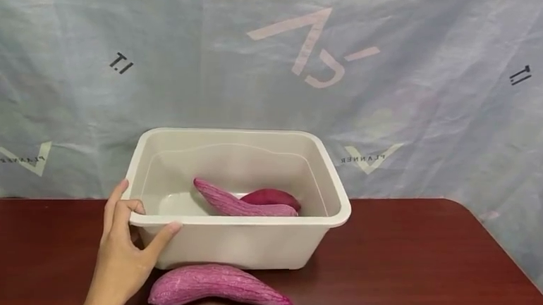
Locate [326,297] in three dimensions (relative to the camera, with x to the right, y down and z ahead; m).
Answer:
(0.083, 0.251, 0.563)

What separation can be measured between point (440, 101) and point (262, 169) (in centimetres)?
33.9

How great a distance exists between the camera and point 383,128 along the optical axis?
634 millimetres

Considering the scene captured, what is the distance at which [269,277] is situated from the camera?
574mm

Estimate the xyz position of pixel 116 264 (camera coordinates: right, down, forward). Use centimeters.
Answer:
(-18.0, 14.4, 38.3)

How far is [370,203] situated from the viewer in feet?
2.518

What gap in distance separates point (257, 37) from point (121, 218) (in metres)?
0.320

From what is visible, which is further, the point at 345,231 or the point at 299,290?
the point at 345,231

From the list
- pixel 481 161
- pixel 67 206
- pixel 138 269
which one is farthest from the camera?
pixel 481 161

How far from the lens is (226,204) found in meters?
0.617

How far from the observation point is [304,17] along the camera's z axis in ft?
1.444

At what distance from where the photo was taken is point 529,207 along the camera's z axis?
2.257 feet

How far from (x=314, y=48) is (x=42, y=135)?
18.20 inches

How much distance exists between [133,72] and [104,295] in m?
0.338

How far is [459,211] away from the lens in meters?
0.779

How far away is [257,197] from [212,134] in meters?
0.163

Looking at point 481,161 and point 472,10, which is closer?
point 472,10

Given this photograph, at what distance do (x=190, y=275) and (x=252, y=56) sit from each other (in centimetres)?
36.9

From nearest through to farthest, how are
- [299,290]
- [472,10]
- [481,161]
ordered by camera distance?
1. [472,10]
2. [299,290]
3. [481,161]

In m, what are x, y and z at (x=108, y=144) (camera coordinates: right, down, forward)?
(-0.291, -0.015, 0.567)

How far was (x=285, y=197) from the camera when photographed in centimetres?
65.3

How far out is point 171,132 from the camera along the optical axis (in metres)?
0.570

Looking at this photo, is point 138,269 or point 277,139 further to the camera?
point 277,139
